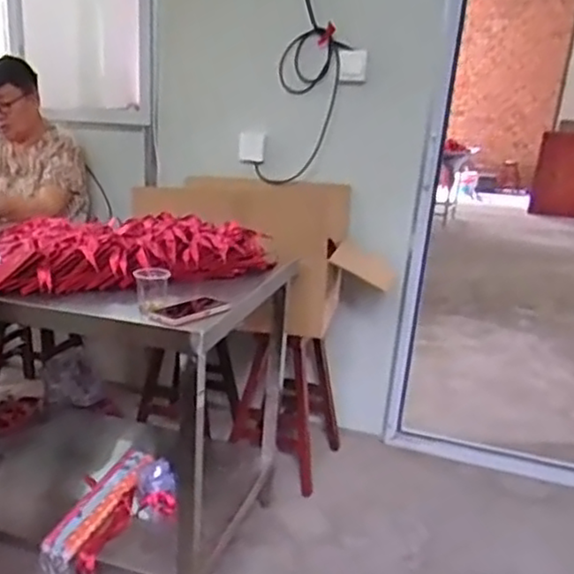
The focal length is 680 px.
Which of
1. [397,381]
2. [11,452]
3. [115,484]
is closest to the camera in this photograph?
[115,484]

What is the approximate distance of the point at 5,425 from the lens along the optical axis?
2.17m

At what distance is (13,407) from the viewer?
2.13m

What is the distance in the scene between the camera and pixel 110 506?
162.7 cm

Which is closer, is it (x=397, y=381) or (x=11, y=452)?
(x=11, y=452)

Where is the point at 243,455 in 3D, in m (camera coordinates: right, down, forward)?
(-0.137, 0.511, 2.007)

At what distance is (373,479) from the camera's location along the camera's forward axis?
92.76 inches

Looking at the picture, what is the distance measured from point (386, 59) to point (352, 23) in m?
0.15

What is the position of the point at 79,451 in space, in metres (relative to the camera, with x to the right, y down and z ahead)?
(-0.744, 0.590, 2.307)

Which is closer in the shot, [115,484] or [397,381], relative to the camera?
[115,484]

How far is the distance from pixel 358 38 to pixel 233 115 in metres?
0.46

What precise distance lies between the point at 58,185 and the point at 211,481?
1.19 m

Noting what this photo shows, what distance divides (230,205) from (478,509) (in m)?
1.31

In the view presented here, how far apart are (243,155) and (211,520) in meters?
1.27

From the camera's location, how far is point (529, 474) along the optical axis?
95.82 inches

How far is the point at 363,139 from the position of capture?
2.33 meters

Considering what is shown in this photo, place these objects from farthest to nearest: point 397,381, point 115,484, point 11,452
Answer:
point 397,381, point 11,452, point 115,484

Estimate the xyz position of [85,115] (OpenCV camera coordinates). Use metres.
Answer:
(-0.765, -0.629, 2.567)

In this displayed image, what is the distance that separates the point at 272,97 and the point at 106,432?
1265mm

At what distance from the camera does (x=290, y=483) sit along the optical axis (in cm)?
219.0

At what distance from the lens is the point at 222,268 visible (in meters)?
1.62

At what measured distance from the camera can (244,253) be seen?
1656 millimetres
